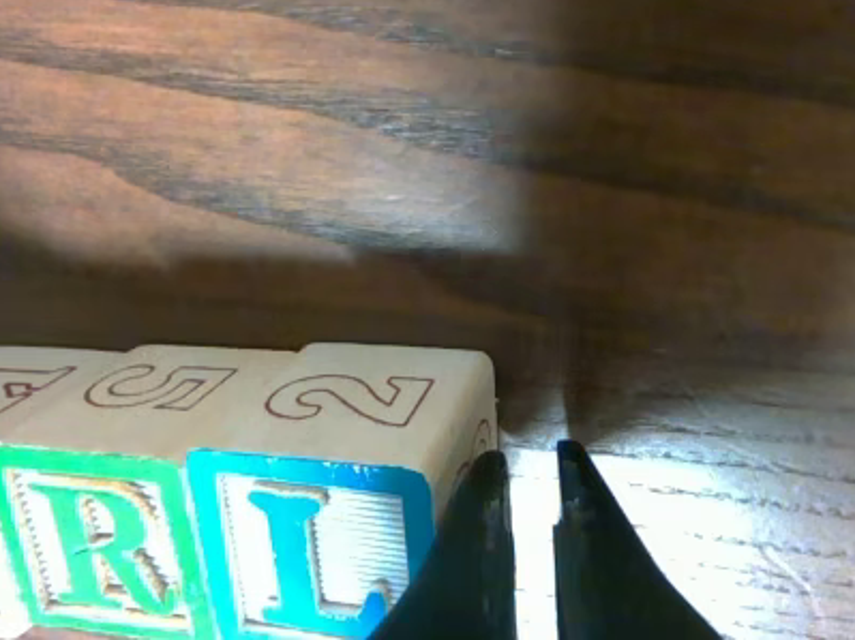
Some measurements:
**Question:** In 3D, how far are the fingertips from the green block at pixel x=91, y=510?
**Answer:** 5.2 cm.

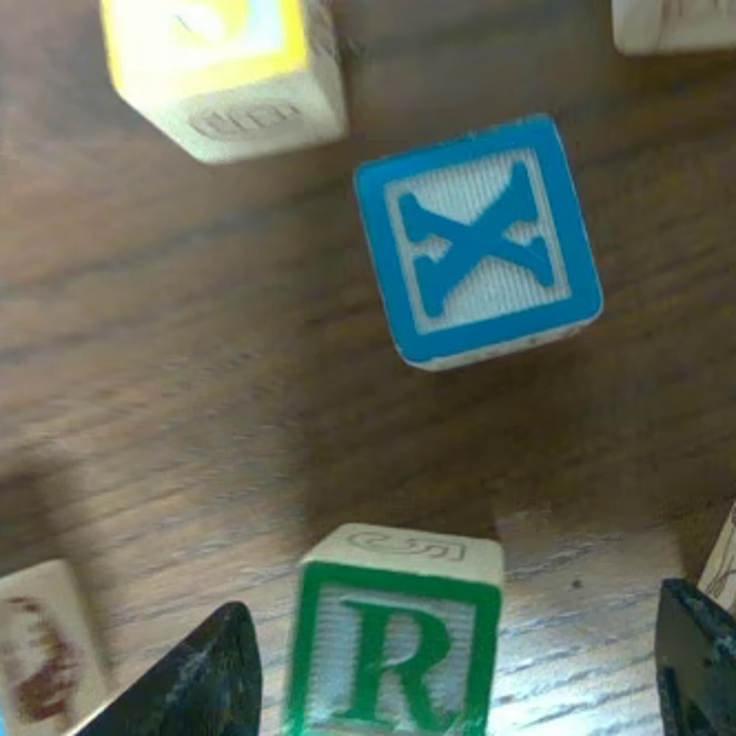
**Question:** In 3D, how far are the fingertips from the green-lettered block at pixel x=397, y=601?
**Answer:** 1.2 cm.

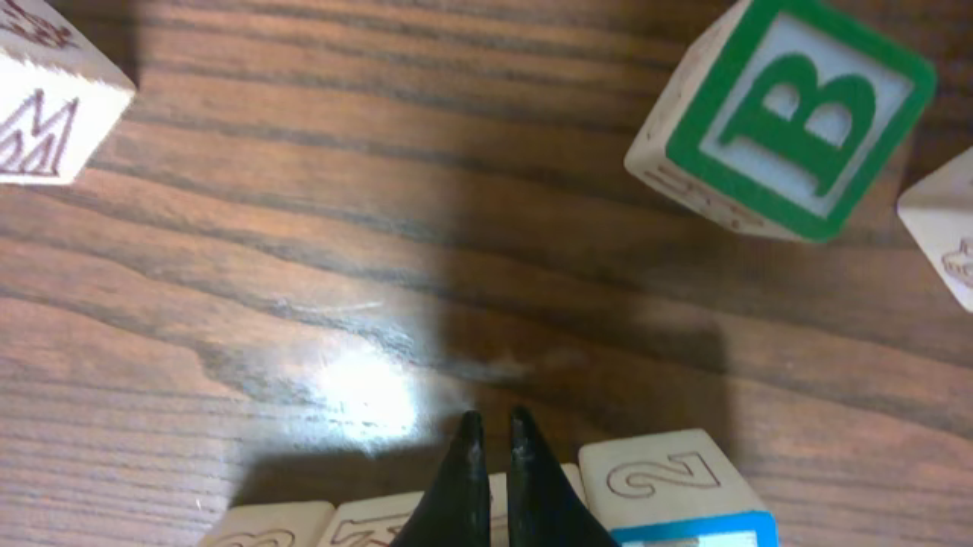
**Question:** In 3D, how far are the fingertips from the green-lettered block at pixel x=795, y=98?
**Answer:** 8.0 cm.

